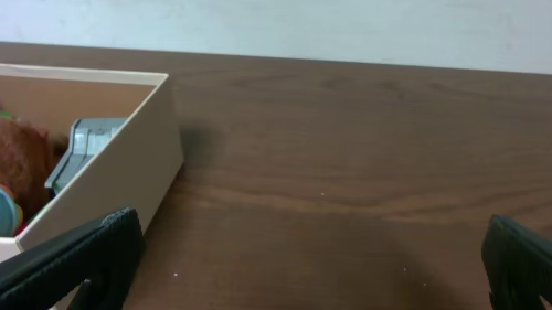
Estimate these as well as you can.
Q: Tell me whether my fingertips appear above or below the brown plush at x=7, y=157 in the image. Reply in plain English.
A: In the image, the fingertips are below the brown plush at x=7, y=157.
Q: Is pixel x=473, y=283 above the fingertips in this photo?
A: No.
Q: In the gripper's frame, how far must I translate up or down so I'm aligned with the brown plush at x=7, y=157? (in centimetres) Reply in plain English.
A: In the gripper's own frame, the vertical correction needed to align with the brown plush at x=7, y=157 is 7.2 cm down.
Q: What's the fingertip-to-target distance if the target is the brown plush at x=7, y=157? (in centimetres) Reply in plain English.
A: Right now, the brown plush at x=7, y=157 is 28.5 cm from the gripper tips.
